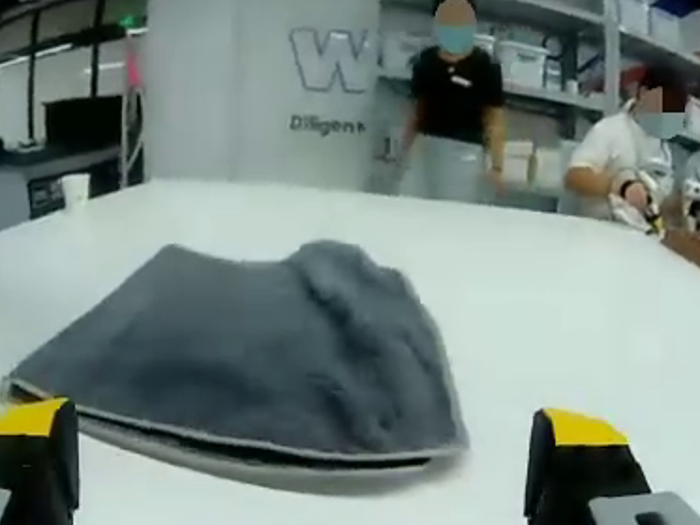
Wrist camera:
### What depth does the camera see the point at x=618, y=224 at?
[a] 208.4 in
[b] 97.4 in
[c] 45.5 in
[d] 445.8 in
c

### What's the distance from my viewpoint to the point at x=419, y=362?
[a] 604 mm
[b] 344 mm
b

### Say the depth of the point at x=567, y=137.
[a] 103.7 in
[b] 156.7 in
a

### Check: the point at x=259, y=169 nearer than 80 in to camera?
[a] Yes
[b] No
b

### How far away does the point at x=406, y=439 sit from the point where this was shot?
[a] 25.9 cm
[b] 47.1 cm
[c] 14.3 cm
a

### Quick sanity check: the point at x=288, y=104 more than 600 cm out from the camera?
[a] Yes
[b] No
b

